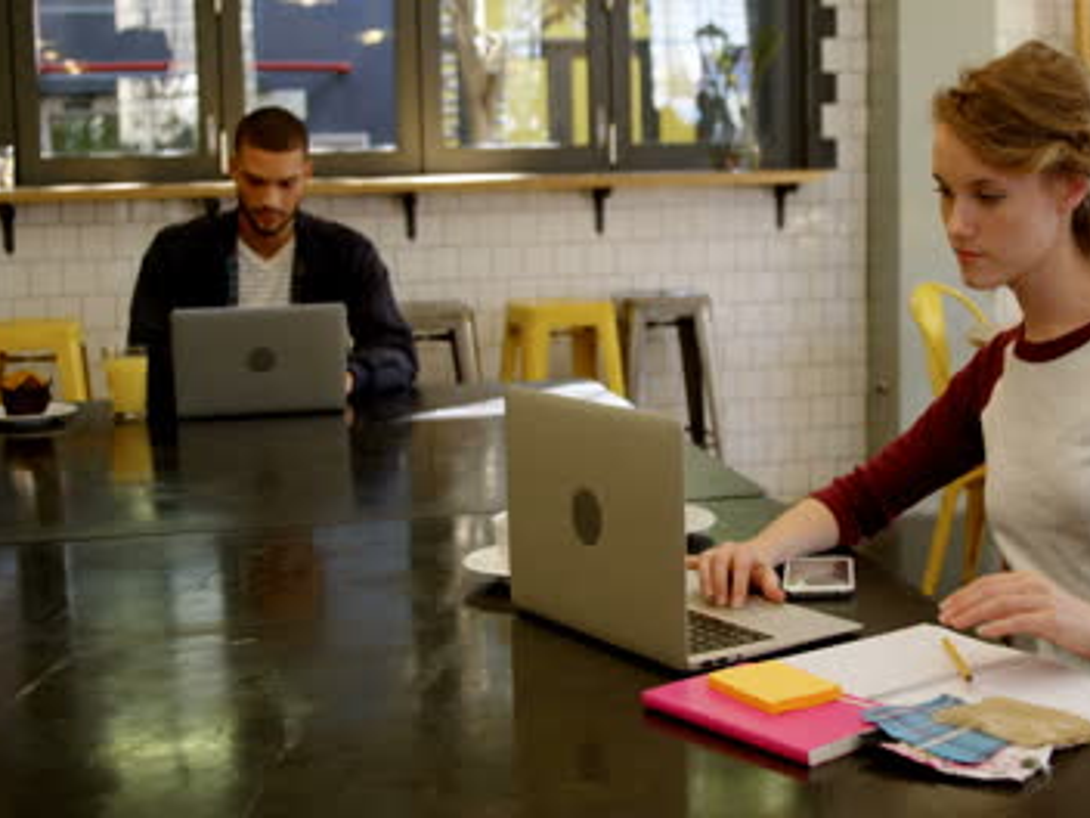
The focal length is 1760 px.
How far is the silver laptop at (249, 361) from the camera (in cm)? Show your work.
Edges: (172, 361), (348, 354)
True size across the line of sight ≈ 34.6 cm
Size in pixels = √((348 − 172)² + (361 − 354)²) = 176 px
Depth = focal length × true size / size in pixels = 1760 × 34.6 / 176 = 346.0 cm
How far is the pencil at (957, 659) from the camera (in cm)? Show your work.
Edges: (944, 637), (971, 682)
True size across the line of sight ≈ 4.8 cm
Size in pixels = √((971 − 944)² + (682 − 637)²) = 52 px
Depth = focal length × true size / size in pixels = 1760 × 4.8 / 52 = 162.5 cm
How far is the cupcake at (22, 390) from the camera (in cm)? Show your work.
Edges: (0, 392), (52, 392)
True size across the line of sight ≈ 10.2 cm
Size in pixels = 52 − 0 = 52 px
Depth = focal length × true size / size in pixels = 1760 × 10.2 / 52 = 345.2 cm
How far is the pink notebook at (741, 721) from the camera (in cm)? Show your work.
Edges: (640, 696), (870, 732)
True size across the line of sight ≈ 19.4 cm
Size in pixels = √((870 − 640)² + (732 − 696)²) = 233 px
Depth = focal length × true size / size in pixels = 1760 × 19.4 / 233 = 146.5 cm
